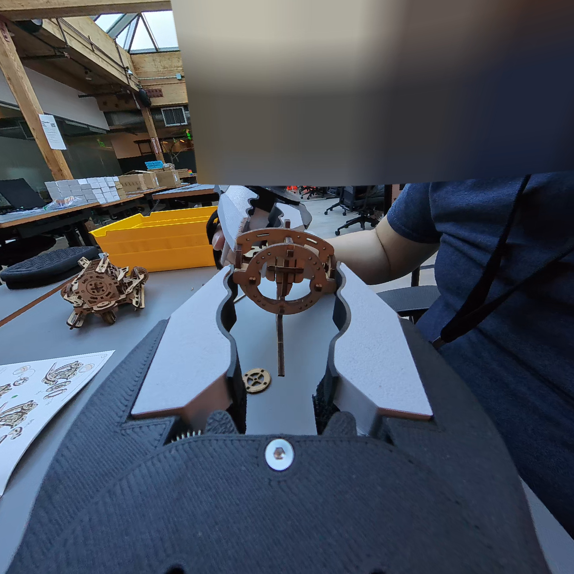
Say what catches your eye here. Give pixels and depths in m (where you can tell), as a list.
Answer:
- small spoked wheel (256, 380): 0.238 m
- instruction sheet (46, 391): 0.247 m
- finished wooden sub-assembly (102, 288): 0.351 m
- wooden ring cage (281, 290)
- thin wooden axle (280, 341): 0.146 m
- yellow bin (155, 239): 0.495 m

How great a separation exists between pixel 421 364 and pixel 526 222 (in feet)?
0.662

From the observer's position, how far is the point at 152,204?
14.570ft

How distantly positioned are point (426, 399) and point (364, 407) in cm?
1.7

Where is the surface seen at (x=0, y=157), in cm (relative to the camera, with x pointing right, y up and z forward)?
(-495.4, 224.6, 416.3)

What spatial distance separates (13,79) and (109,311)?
202.39 inches

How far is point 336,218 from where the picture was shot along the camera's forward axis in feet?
13.435

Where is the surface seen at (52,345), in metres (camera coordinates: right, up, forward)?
(-0.316, -0.079, 0.324)

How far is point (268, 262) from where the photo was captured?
13.0 centimetres

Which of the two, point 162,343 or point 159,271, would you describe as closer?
point 162,343

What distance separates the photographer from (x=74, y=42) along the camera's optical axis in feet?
14.509

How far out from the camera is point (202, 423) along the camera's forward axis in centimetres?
6.8

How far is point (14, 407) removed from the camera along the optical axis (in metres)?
0.228

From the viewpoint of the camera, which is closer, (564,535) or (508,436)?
(564,535)

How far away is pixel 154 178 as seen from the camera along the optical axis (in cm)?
450.3

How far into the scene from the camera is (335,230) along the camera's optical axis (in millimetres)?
3485

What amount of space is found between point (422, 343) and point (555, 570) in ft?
0.512

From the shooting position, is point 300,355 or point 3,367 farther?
point 3,367
